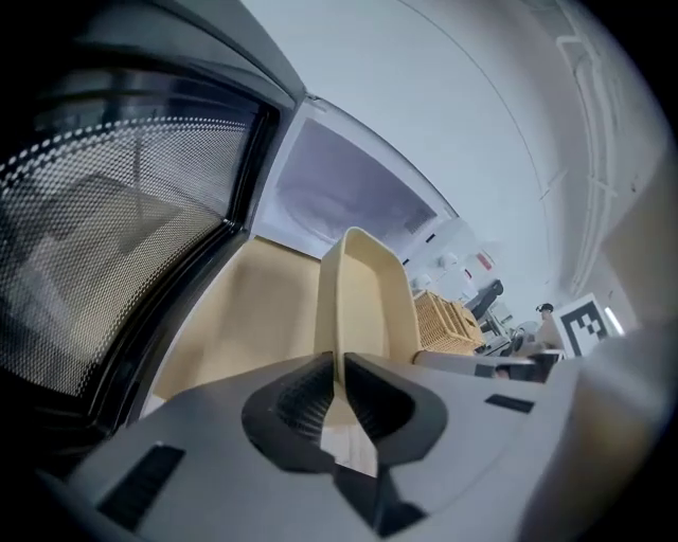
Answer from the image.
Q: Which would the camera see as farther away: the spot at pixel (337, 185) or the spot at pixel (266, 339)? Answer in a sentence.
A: As for the spot at pixel (337, 185) and the spot at pixel (266, 339), the farther away is the spot at pixel (337, 185).
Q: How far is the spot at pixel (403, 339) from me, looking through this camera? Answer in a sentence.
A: From the lens, the spot at pixel (403, 339) is about 0.164 metres away.
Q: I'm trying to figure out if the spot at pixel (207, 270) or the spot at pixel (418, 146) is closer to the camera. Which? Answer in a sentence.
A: When the spot at pixel (207, 270) and the spot at pixel (418, 146) are compared by distance to the camera, the closer is the spot at pixel (207, 270).
